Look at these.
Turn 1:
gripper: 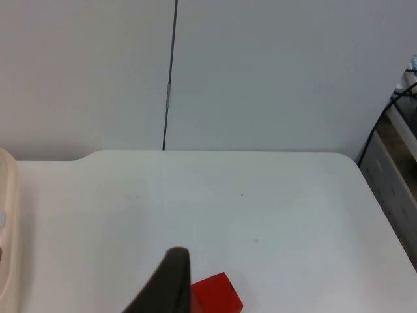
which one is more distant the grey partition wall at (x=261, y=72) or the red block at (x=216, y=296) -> grey partition wall
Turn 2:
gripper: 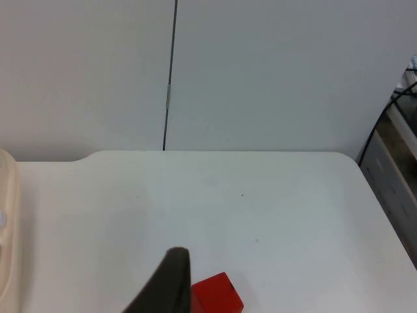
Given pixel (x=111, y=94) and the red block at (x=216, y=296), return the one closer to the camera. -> red block at (x=216, y=296)
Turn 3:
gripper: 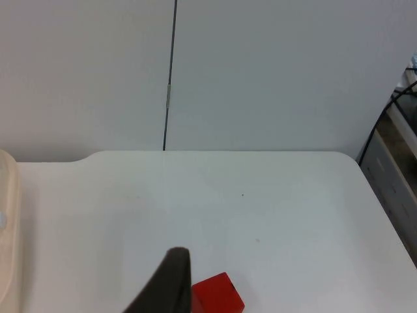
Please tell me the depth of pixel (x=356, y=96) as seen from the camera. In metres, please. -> 0.716
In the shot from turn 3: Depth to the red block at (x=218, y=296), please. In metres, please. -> 0.487
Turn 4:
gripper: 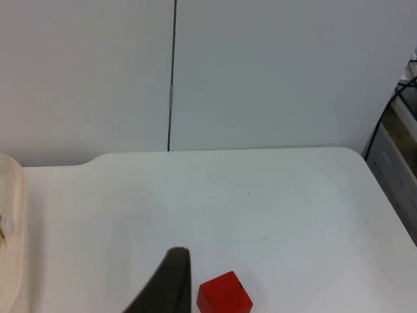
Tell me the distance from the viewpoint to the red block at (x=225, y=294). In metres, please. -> 0.489
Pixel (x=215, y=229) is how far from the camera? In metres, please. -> 0.623
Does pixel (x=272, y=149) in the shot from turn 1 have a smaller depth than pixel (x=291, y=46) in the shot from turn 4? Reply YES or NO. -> NO
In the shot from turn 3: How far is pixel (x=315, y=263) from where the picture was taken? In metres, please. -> 0.608
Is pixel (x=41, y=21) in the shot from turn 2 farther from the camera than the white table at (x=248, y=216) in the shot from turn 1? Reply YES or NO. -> NO
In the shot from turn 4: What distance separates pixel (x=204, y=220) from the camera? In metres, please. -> 0.635
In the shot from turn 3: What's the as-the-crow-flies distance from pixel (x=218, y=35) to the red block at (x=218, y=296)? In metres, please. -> 0.364
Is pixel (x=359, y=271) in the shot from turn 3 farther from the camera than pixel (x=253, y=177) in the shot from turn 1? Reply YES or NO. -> NO
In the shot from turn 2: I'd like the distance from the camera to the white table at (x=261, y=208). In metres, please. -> 0.673
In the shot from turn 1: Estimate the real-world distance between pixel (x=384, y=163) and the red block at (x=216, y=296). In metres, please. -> 0.547
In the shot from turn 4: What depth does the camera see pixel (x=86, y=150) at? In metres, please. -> 0.709
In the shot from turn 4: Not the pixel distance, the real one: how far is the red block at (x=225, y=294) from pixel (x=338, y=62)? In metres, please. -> 0.415
